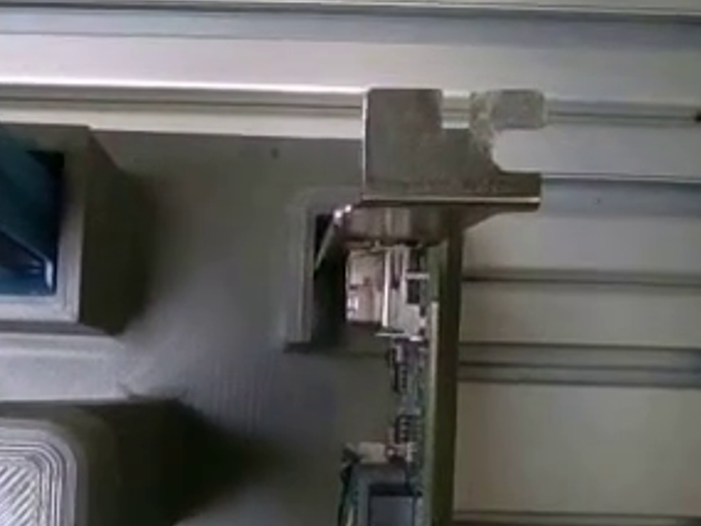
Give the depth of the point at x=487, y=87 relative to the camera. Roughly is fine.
Around 24 centimetres
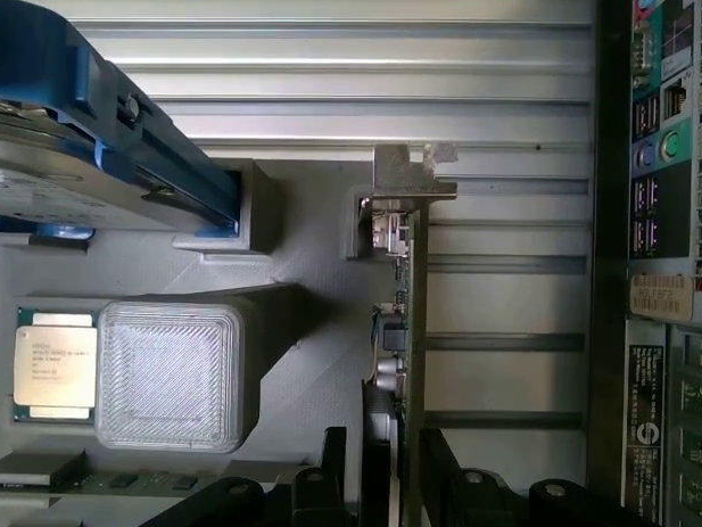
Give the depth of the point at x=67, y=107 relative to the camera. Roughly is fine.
Around 8 centimetres
